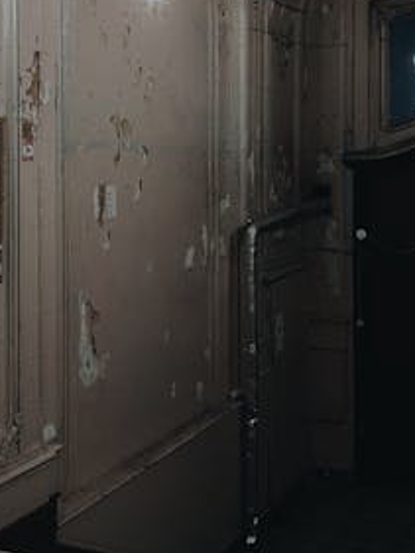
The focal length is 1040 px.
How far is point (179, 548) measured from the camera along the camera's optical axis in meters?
6.41

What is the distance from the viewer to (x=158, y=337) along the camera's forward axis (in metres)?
6.03

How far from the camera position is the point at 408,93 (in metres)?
8.23

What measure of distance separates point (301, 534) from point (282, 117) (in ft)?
9.88

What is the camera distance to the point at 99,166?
17.3ft

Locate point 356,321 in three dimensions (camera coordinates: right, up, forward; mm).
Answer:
(1198, -352, 8540)

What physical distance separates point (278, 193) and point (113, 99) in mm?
2633

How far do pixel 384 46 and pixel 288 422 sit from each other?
305 centimetres

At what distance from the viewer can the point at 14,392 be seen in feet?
14.6

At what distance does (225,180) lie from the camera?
6.86 m

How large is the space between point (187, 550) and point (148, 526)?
2.09ft

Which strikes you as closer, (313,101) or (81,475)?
(81,475)

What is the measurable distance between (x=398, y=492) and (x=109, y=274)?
13.2 feet

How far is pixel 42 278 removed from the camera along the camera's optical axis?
4.64 meters

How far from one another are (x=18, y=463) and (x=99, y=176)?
5.03 ft

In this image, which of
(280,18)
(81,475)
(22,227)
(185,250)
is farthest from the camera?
(280,18)

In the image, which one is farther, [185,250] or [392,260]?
[392,260]

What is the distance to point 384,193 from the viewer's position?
27.3 ft

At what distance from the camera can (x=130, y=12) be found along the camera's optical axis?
5460mm

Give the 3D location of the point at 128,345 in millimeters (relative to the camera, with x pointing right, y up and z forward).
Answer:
(-427, -366, 5663)

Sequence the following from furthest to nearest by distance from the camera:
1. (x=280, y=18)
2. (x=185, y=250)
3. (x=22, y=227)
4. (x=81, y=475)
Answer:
(x=280, y=18)
(x=185, y=250)
(x=81, y=475)
(x=22, y=227)

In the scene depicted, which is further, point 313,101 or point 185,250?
point 313,101

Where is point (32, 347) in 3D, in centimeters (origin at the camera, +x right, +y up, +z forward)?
(-77, -31, 458)
